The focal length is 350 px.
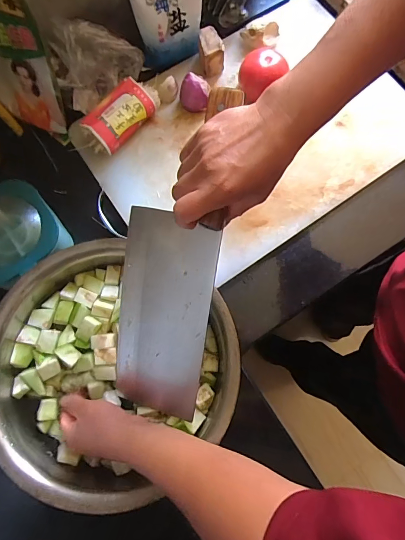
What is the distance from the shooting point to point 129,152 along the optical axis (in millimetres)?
541

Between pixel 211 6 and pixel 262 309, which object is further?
pixel 211 6

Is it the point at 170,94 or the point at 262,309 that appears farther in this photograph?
the point at 170,94

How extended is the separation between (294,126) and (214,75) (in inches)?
14.33

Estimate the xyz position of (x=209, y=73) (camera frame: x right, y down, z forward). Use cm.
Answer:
(1.1, -32.1, 57.5)

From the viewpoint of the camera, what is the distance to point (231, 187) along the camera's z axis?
0.939 ft

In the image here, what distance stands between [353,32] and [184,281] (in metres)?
0.251

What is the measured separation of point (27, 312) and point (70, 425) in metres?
0.144

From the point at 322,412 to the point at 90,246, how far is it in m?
1.224

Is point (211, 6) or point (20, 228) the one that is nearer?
point (20, 228)

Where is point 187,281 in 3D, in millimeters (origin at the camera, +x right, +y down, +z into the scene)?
(-16, 12, 366)

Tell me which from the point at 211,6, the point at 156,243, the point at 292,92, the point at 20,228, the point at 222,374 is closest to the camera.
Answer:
the point at 292,92

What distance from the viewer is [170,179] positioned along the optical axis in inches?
21.20

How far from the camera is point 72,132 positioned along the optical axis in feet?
1.835

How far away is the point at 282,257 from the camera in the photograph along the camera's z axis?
520mm

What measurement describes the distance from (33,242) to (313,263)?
39.6 cm

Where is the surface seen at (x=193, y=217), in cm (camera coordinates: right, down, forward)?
(-0.7, -4.5, 30.2)

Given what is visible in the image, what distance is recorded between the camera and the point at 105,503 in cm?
35.4

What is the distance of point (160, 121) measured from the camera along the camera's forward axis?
1.842 ft

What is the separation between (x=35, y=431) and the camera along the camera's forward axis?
0.403m

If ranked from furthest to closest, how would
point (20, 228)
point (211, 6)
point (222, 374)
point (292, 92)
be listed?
1. point (211, 6)
2. point (20, 228)
3. point (222, 374)
4. point (292, 92)

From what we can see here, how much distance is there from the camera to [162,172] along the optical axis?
1.771 feet

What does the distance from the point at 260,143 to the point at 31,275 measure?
0.977 feet
